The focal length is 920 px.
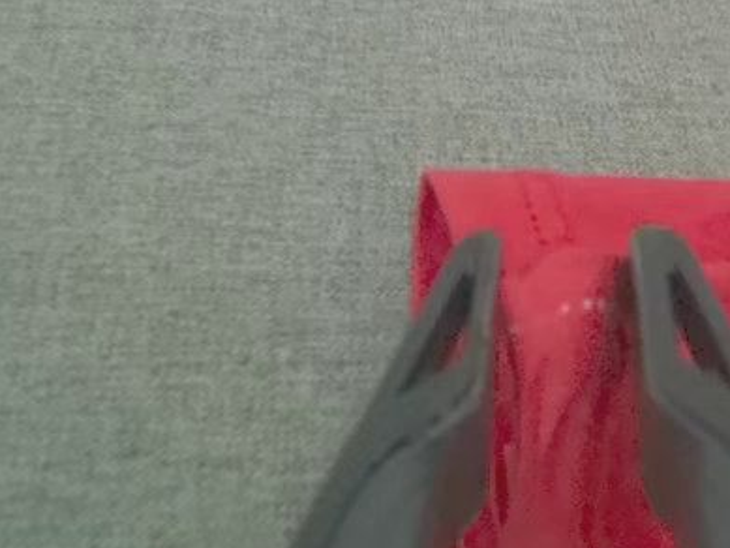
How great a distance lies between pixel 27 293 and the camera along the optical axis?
141 millimetres

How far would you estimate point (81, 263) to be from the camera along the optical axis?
144 millimetres

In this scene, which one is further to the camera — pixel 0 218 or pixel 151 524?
pixel 0 218

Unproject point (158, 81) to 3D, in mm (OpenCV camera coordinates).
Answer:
(-34, -33, 167)

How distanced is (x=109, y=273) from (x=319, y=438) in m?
0.040

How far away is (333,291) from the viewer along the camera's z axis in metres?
0.142

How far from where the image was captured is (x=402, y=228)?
5.87 inches

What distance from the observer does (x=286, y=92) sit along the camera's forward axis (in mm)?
166

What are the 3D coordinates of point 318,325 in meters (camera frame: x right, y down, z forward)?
(-0.006, 0.007, 0.139)

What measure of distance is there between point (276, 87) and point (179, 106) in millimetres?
17

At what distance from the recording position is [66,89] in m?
0.165

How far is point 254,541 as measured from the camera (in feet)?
0.399

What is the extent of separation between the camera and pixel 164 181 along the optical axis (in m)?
0.153

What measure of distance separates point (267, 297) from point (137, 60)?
0.055 meters
